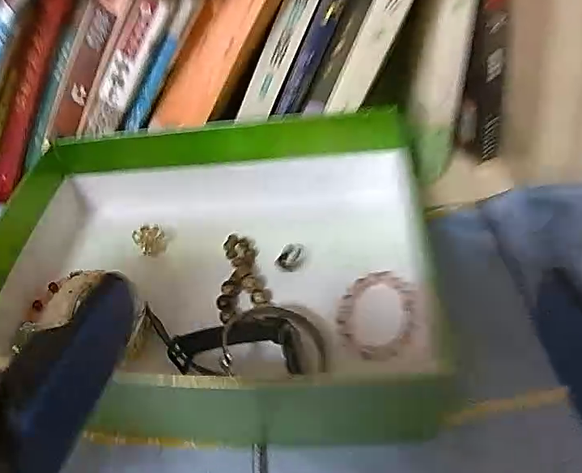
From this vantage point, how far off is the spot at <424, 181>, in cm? 37.8 centimeters
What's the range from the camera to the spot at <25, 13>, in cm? 29.3 centimeters
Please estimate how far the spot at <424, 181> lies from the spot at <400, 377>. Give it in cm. 22.3 centimeters
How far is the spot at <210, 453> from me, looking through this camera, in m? 0.249 meters
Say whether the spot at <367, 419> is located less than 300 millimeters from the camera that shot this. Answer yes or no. Yes
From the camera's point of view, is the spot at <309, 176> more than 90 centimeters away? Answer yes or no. No
